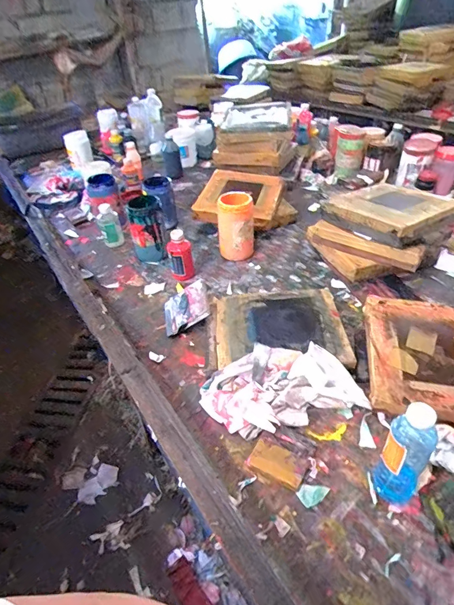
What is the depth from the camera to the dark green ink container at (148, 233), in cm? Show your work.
Edges: (140, 195), (154, 263)
Real size across the line of sight ≈ 19.5 cm
Apparent size = sqrt((154 - 140)^2 + (263 - 195)^2) = 69 px
Focal length ≈ 380 px
Distance = focal length * real size / apparent size = 380 * 19.5 / 69 = 107.4 cm
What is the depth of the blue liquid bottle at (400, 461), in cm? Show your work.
Edges: (426, 404), (383, 501)
Real size across the line of sight ≈ 14.3 cm
Apparent size = sqrt((426 - 383)^2 + (501 - 404)^2) = 106 px
Distance = focal length * real size / apparent size = 380 * 14.3 / 106 = 51.3 cm
